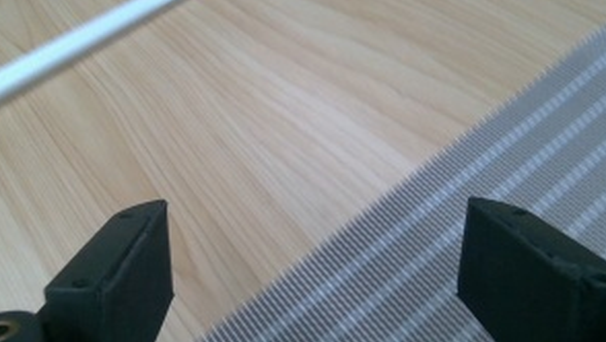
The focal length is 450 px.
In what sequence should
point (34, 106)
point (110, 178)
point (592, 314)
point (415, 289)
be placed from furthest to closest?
1. point (34, 106)
2. point (110, 178)
3. point (415, 289)
4. point (592, 314)

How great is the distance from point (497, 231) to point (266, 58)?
14.5cm

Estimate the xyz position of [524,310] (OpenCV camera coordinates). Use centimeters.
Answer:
(3.8, 2.4, 7.7)

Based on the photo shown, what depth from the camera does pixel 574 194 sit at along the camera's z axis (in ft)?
0.541

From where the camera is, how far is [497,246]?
0.085 m

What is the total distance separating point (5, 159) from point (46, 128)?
0.020 meters

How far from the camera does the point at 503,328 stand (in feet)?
0.269

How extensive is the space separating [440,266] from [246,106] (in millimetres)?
99

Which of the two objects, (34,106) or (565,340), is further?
(34,106)

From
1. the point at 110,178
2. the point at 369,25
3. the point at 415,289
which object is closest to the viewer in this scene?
the point at 415,289

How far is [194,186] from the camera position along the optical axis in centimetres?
16.7

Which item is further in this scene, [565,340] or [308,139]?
[308,139]

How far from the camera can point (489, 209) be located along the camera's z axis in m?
0.090

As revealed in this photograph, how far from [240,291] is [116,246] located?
0.076m

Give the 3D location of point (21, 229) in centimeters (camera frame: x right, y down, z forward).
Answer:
(-10.3, 2.1, 15.6)

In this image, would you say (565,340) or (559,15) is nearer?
(565,340)

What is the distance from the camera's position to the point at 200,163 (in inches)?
6.81

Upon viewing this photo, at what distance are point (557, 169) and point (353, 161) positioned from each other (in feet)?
0.246

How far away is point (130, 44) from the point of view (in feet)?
0.691

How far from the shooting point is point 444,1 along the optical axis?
0.226 m

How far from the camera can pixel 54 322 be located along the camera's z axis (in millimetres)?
62

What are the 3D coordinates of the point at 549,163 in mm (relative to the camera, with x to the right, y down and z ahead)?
(92, -2, 173)

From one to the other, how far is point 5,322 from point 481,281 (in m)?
0.083
